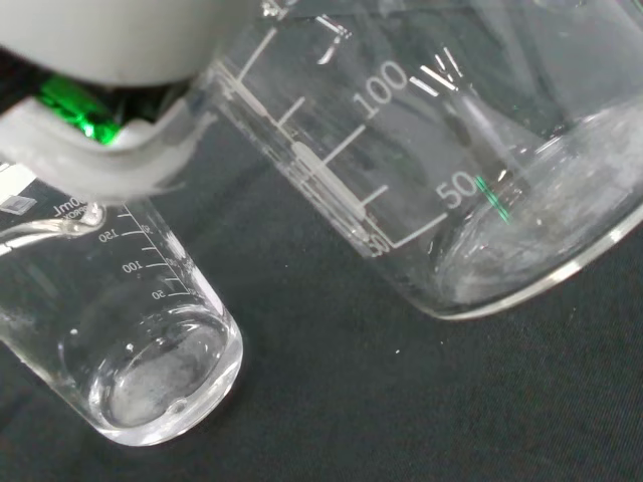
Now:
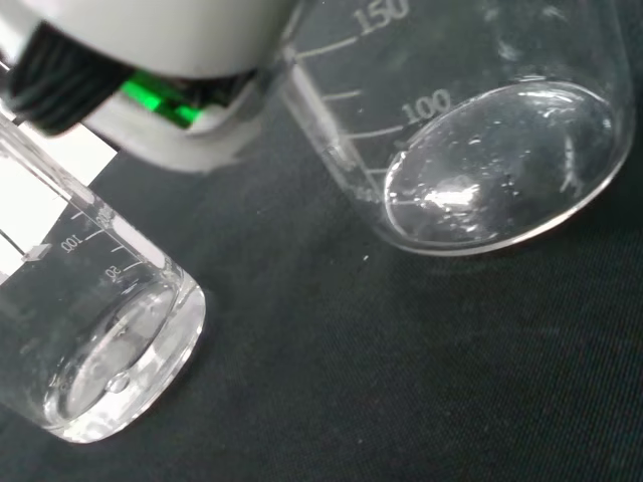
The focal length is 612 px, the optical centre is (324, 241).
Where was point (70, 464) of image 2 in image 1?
[115, 459]
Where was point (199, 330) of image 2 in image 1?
[238, 368]
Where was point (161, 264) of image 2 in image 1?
[219, 309]
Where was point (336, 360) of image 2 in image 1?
[374, 433]
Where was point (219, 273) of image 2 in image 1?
[251, 315]
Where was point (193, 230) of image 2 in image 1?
[215, 259]
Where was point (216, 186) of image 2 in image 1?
[235, 219]
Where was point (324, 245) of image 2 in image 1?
[355, 324]
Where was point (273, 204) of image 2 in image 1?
[301, 263]
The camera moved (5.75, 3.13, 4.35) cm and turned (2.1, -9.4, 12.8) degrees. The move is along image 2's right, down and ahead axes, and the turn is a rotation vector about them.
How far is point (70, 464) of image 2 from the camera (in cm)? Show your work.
Same point in image 1: (115, 459)
Lens distortion: small
Without the rotation = (115, 459) rotated by (-2.1, 9.4, -12.8) degrees = (273, 506)
Shift in x = 273 - 70 = 203 px
Pixels from centre = 273 - 324 = -51 px
Depth = (focal length · move right - pixels from centre · move ahead) / shift = (612 · 5.75 - (-51) · 4.35) / 203 = (3519 - (-221.85)) / 203 = 3740.85 / 203 = 18.4 cm
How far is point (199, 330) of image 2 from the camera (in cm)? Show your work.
Same point in image 1: (238, 368)
Lens distortion: small
Without the rotation = (238, 368) rotated by (-2.1, 9.4, -12.8) degrees = (371, 395)
Shift in x = 371 - 199 = 172 px
Pixels from centre = 371 - 324 = 47 px
Depth = (focal length · move right - pixels from centre · move ahead) / shift = (612 · 5.75 - 47 · 4.35) / 172 = (3519 - 204.45) / 172 = 3314.55 / 172 = 19.3 cm
